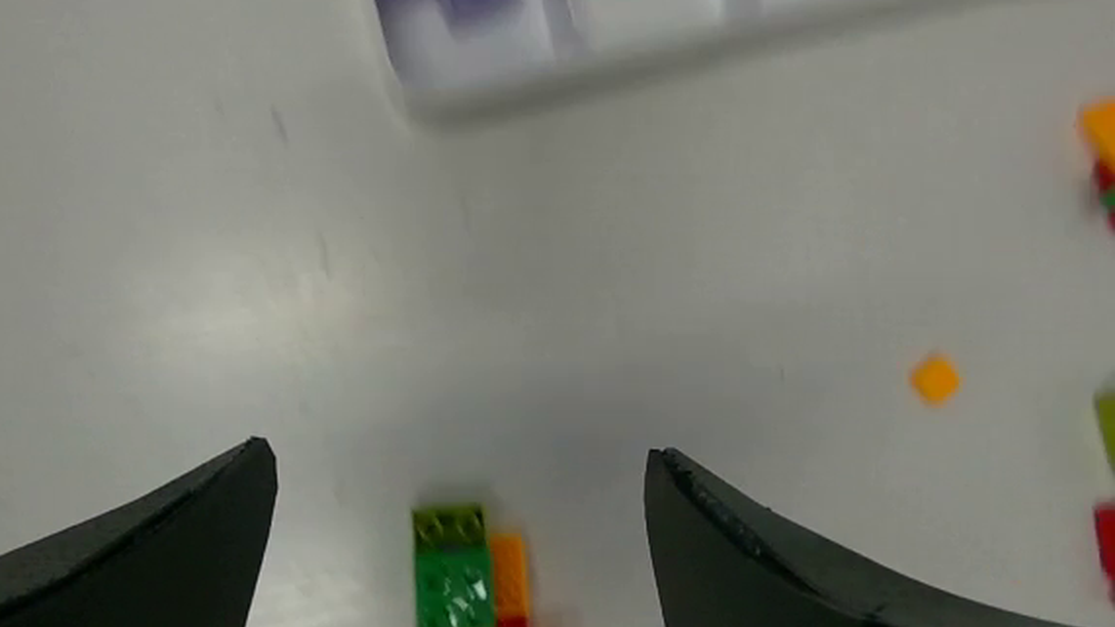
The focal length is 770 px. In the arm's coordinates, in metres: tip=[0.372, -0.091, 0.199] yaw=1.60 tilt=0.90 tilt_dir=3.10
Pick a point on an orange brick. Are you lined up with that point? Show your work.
Orange brick: pixel (510, 581)
Going straight down, the gripper lands at: (438, 414)
Error right in the image ≈ 0.032 m
Error up in the image ≈ -0.071 m
Image right, in the arm's axes = (cos(yaw), sin(yaw)) = (cos(1.60), sin(1.60)) = (-0.029, 1.000)
Image up, in the arm's axes = (-sin(yaw), cos(yaw)) = (-1.000, -0.029)
Move = error right × image right + error up × image up = 0.032 × (-0.029, 1.000) + (-0.071) × (-1.000, -0.029) = (0.070, 0.034) m
New position = tip + move = (0.372, -0.091) + (0.070, 0.034) = (0.442, -0.057) m
Length of the move = √(0.070² + 0.034²) = 0.078 m
Lined up (within 0.02 m)? 0.078 ≥ 0.02, so no
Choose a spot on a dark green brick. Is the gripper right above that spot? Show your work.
Dark green brick: pixel (448, 567)
Going straight down, the gripper lands at: (438, 414)
Error right in the image ≈ 0.004 m
Error up in the image ≈ -0.059 m
Image right, in the arm's axes = (cos(yaw), sin(yaw)) = (cos(1.60), sin(1.60)) = (-0.029, 1.000)
Image up, in the arm's axes = (-sin(yaw), cos(yaw)) = (-1.000, -0.029)
Move = error right × image right + error up × image up = 0.004 × (-0.029, 1.000) + (-0.059) × (-1.000, -0.029) = (0.059, 0.006) m
New position = tip + move = (0.372, -0.091) + (0.059, 0.006) = (0.431, -0.085) m
Length of the move = √(0.059² + 0.006²) = 0.059 m
Lined up (within 0.02 m)? 0.059 ≥ 0.02, so no
